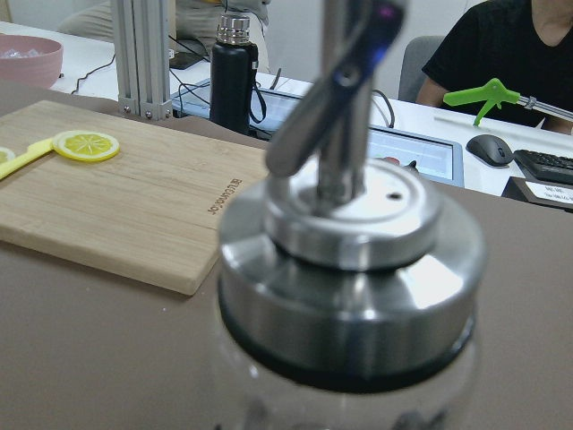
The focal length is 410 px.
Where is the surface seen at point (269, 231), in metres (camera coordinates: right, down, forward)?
(-0.008, 0.008, 0.182)

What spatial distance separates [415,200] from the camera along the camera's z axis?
0.186m

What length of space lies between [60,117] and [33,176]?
149 mm

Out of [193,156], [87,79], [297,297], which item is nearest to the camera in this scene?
[297,297]

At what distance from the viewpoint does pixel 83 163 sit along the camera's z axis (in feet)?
1.379

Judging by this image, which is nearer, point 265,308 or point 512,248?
point 265,308

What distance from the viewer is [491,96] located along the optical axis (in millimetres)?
984

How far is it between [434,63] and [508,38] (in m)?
0.210

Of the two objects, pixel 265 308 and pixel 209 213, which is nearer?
pixel 265 308

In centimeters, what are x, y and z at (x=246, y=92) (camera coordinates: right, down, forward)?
(-6.8, -20.2, 69.1)

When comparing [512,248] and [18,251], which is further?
[512,248]

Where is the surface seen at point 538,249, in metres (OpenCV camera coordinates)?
(0.255, 0.036, 0.421)

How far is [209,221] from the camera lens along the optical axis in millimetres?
364

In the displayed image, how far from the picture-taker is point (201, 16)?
1471mm

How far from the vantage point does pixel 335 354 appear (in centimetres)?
16.1

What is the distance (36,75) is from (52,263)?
0.652 metres

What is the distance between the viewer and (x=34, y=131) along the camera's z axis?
1.536 feet

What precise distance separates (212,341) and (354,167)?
0.559 ft

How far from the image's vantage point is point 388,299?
16.1 centimetres

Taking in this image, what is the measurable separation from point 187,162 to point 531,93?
1.176m

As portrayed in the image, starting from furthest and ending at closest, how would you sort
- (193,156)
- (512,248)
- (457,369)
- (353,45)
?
(193,156), (512,248), (457,369), (353,45)

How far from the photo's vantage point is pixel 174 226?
13.87 inches

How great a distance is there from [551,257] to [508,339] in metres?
0.147
